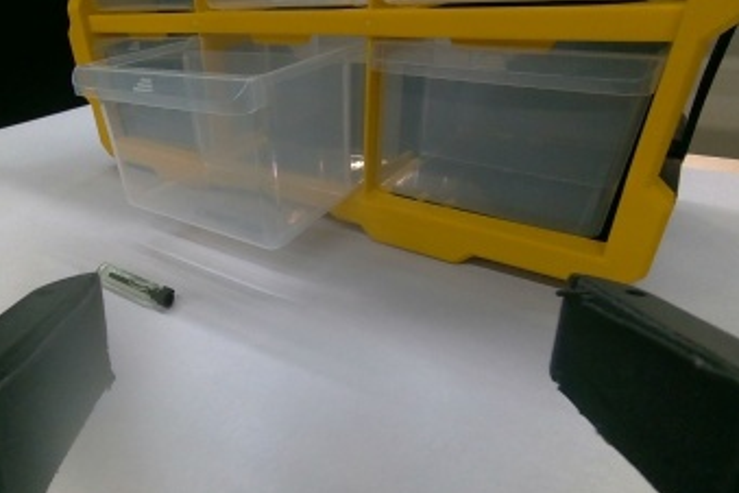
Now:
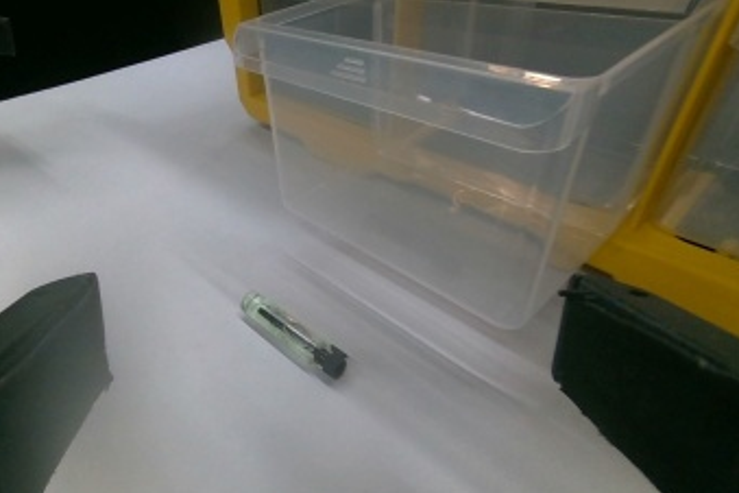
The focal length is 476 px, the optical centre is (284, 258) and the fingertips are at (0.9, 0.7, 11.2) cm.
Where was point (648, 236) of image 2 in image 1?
[376, 196]
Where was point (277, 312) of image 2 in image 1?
[123, 272]
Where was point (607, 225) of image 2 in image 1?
[342, 189]
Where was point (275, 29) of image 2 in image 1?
[99, 67]
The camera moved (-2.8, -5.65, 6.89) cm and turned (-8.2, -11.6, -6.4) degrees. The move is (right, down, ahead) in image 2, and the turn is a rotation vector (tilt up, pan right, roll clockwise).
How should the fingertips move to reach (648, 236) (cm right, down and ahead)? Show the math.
Match in image 1: (376, 196)
Lens distortion: small
Corrected for the turn = (376, 196) rotated by (8.2, 11.6, 6.4) degrees = (497, 136)
Shift in x = 497 - 648 = -151 px
Pixels from centre = 497 - 284 = 213 px
Depth = (focal length × move right - pixels from centre × move ahead) / shift = (476 × (-2.8) - 213 × 6.89) / (-151) = (-1332.8 - 1467.57) / (-151) = -2800.37 / (-151) = 18.5 cm
Right of the camera ≈ 14.3 cm
Down from the camera ≈ -0.9 cm
From the fingertips = (right, down, depth) - fingertips = (14.3, -0.9, 18.5) - (0.9, 0.7, 11.2) = (13.4, -1.6, 7.3) cm
Between the fingers? no
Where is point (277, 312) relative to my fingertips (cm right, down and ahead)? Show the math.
Match in image 1: (123, 272)
Lens distortion: small
Corrected for the turn = (123, 272) rotated by (8.2, 11.6, 6.4) degrees = (227, 192)
Shift in y = 192 - 312 = -120 px
Pixels from centre = 192 - 258 = -66 px
Depth = (focal length × move down - pixels from centre × move ahead) / shift = (476 × (-5.65) - (-66) × 6.89) / (-120) = (-2689.4 - (-454.74)) / (-120) = -2234.66 / (-120) = 18.6 cm
Right of the camera = (x - centre x) × depth / focal length = (277 - 284) × 18.6 / 476 = -0.3 cm
Down from the camera = (y - centre y) × depth / focal length = (312 - 258) × 18.6 / 476 = 2.1 cm
From the fingertips = (right, down, depth) - fingertips = (-0.3, 2.1, 18.6) - (0.9, 0.7, 11.2) = (-1.2, 1.4, 7.4) cm
Between the fingers? no
